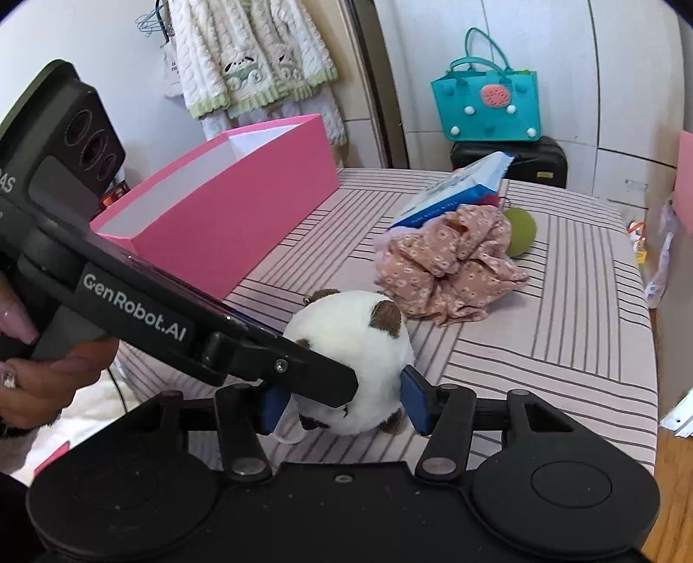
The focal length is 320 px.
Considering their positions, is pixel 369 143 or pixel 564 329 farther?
pixel 369 143

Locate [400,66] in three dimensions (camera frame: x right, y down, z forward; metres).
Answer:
(0.191, -0.781, 0.855)

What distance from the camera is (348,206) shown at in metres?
0.385

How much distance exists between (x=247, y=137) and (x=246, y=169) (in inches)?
8.32

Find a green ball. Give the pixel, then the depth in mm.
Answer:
[520, 225], 241 mm

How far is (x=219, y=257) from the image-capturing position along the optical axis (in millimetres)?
292

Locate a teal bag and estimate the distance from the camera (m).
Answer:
(485, 104), 0.684 m

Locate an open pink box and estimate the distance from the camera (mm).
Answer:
[234,199], 288 mm

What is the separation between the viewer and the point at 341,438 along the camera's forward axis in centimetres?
18.0

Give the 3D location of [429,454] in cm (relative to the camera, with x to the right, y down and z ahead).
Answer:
(1.8, 3.3, 6.2)

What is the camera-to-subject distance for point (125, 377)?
0.852ft

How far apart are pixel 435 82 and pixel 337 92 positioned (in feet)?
1.863

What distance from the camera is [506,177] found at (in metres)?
0.766

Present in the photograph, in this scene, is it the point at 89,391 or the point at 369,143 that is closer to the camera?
the point at 89,391

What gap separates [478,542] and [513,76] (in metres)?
0.929

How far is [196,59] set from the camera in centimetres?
68.9

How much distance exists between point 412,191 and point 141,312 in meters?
0.364

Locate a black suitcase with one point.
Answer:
[511, 160]

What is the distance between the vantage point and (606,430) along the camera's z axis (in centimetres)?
13.3

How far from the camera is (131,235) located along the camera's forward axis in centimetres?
37.1

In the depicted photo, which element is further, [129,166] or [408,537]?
[129,166]
